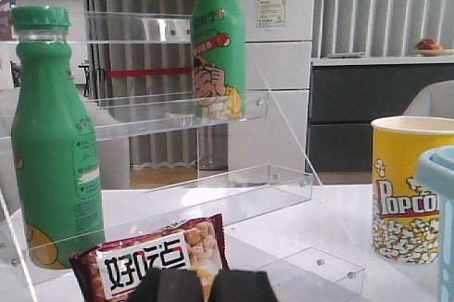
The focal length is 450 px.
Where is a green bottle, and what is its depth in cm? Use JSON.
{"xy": [54, 138], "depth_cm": 34.9}
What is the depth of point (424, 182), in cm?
35.0
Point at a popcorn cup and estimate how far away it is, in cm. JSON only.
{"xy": [404, 207], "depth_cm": 57.0}
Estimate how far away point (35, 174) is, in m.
0.357
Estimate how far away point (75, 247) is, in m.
0.372
